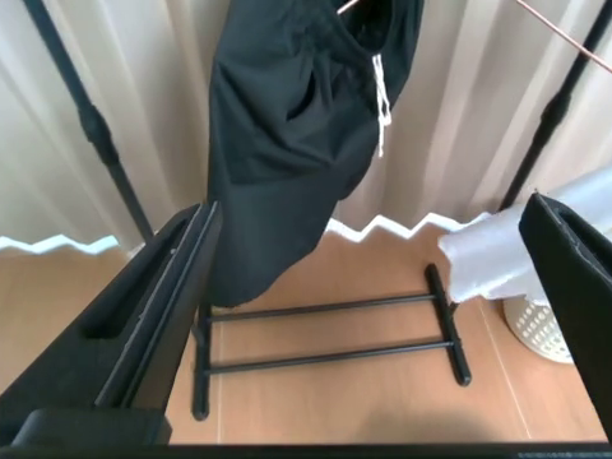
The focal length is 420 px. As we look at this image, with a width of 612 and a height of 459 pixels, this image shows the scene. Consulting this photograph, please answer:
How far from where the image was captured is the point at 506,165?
4.497 ft

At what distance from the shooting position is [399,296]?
4.487 feet

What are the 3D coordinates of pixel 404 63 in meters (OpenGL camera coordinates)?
(0.162, 0.272, -0.669)

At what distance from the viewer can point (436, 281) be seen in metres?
1.385

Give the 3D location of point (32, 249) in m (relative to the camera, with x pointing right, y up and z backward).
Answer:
(-0.938, -0.068, -1.514)

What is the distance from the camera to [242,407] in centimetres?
119.2

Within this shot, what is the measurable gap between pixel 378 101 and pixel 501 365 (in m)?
0.987

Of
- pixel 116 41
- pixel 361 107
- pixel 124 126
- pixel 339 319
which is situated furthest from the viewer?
pixel 339 319

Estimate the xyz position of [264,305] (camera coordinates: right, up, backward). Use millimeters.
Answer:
(-130, -246, -1375)

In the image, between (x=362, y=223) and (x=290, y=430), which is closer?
(x=290, y=430)

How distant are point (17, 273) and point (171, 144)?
2.539 ft

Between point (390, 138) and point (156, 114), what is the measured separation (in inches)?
25.96

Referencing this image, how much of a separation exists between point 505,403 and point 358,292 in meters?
0.548

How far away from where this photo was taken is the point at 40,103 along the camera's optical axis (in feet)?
3.435

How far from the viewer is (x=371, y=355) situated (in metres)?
1.257

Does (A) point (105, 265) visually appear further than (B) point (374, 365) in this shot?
Yes

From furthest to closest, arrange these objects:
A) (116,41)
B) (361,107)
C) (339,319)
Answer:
1. (339,319)
2. (116,41)
3. (361,107)

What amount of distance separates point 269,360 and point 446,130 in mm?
866

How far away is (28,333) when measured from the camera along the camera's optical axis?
134.5cm

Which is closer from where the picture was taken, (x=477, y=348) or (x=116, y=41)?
(x=116, y=41)

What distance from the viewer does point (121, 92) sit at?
1.034m

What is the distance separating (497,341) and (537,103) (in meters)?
0.733

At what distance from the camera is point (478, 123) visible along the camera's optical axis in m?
1.217
